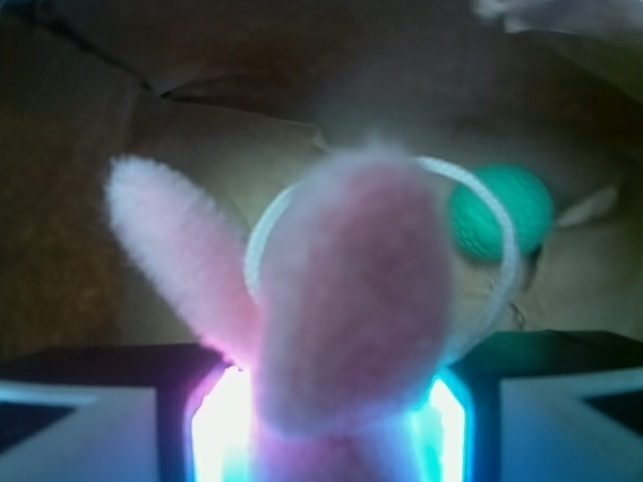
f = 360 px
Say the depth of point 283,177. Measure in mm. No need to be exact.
The depth is 171 mm.
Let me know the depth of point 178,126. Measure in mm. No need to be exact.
178 mm.
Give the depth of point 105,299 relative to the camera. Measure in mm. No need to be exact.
173 mm.
